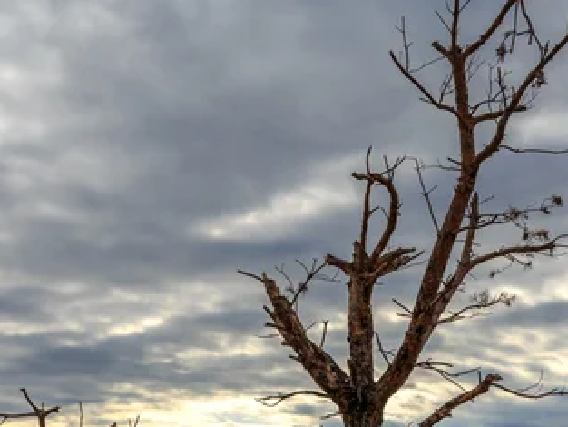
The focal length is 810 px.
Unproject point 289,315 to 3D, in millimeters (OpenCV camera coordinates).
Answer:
(79, 1585, 12499)

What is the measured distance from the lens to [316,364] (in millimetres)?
12092

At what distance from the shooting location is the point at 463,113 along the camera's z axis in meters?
12.0

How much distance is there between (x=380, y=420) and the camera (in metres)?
11.6

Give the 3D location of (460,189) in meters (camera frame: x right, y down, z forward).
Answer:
(2.51, -0.32, 11.87)

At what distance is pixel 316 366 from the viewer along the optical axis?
12.1 meters

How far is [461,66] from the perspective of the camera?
483 inches

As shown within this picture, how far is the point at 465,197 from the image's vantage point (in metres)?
11.8

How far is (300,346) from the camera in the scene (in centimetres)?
1230

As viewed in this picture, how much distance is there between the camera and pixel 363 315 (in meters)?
11.9

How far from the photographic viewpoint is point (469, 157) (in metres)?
11.9
